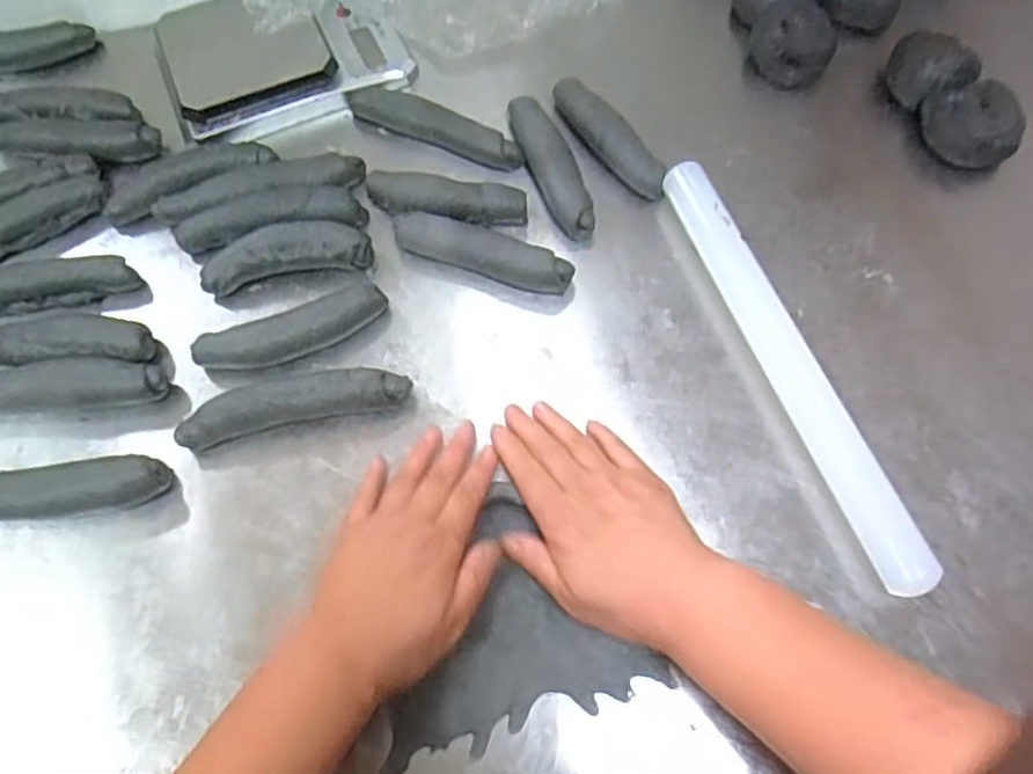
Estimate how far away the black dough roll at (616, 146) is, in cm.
55.5
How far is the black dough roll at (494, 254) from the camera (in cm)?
50.9
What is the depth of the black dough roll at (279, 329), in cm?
48.5
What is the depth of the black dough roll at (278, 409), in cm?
46.3
